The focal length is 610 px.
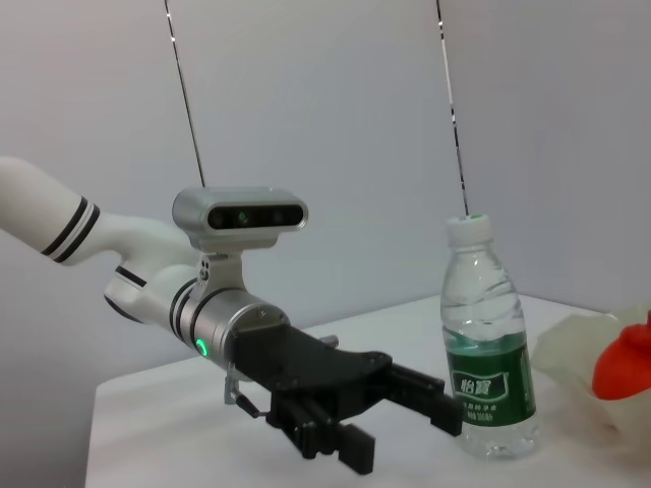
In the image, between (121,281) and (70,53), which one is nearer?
(121,281)

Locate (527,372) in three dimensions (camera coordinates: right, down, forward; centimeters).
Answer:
(14.1, 9.2, 44.8)

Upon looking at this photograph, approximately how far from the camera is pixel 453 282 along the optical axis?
44.9 cm

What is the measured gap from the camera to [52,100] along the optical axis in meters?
0.81

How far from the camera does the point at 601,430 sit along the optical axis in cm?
47.1

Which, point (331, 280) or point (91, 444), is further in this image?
point (331, 280)

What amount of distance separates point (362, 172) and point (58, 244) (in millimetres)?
528

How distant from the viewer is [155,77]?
85.5 cm

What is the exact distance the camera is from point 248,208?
1.451 ft

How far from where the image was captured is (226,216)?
44.2 centimetres

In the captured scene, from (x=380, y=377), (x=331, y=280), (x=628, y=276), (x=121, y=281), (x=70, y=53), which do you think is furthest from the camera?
(x=331, y=280)

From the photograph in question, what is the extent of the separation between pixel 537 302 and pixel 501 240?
120 millimetres

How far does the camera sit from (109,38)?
0.83 m

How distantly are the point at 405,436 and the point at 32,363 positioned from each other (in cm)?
54.7

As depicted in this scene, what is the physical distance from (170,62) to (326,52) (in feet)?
0.75

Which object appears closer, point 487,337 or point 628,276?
point 487,337

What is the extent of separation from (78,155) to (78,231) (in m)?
0.35

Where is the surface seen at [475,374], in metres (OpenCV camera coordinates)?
(0.102, 0.092, 0.440)

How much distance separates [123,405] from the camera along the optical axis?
0.72 meters

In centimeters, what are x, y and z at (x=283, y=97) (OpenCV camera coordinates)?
(-7.2, -22.0, 91.1)

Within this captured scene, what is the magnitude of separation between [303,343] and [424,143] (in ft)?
2.09

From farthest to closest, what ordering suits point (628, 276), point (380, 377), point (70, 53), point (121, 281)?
1. point (70, 53)
2. point (628, 276)
3. point (121, 281)
4. point (380, 377)

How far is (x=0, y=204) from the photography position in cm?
49.9
